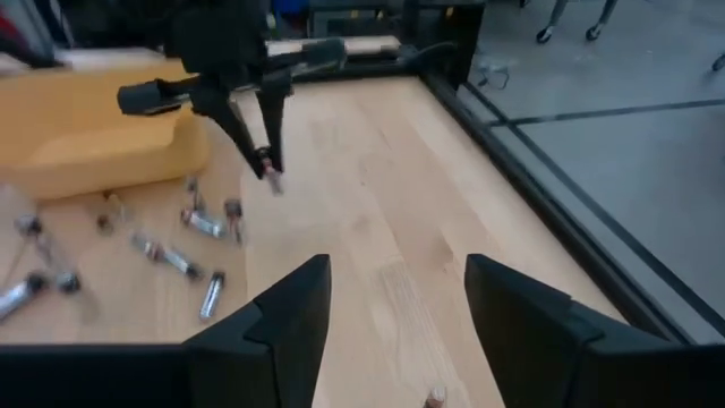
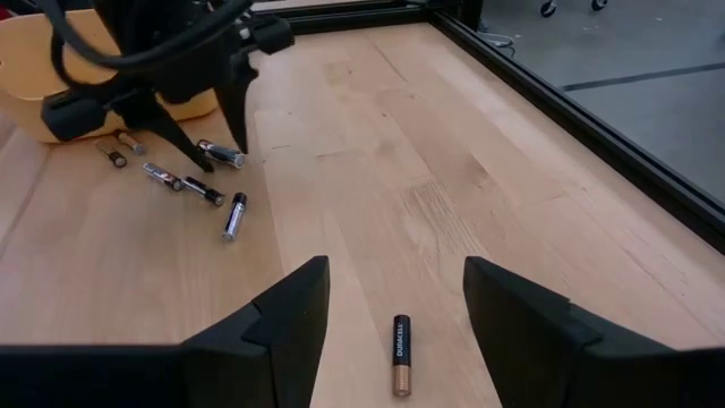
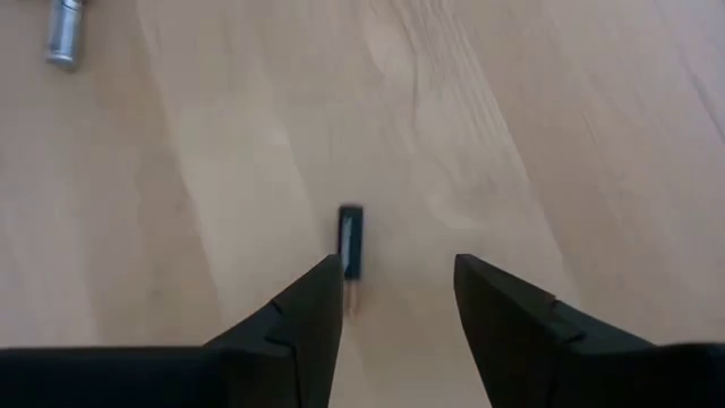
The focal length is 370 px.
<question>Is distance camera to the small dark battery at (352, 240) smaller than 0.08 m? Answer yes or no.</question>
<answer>No.</answer>
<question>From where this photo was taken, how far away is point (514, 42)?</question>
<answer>0.178 m.</answer>
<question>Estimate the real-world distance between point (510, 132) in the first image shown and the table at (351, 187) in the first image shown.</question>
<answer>2.064 m.</answer>
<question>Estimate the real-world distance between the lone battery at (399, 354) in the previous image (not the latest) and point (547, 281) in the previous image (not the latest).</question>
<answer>0.116 m.</answer>
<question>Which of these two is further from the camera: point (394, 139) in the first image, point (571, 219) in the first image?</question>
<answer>Point (394, 139) in the first image.</answer>
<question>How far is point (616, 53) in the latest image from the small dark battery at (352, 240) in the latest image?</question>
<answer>0.161 m.</answer>
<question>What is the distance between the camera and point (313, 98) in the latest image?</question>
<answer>0.166 m.</answer>
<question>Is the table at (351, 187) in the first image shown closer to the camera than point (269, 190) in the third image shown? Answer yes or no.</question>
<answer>No.</answer>
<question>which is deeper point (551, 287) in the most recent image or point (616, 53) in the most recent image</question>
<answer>Point (616, 53) in the most recent image.</answer>
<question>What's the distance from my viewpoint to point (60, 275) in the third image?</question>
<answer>0.146 m.</answer>
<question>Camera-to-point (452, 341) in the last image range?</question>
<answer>0.149 m.</answer>
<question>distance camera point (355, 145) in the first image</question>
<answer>0.481 m.</answer>
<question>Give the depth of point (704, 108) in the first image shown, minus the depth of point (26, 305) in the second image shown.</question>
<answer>2.369 m.</answer>
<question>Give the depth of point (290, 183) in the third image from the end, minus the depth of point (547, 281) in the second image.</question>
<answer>0.172 m.</answer>
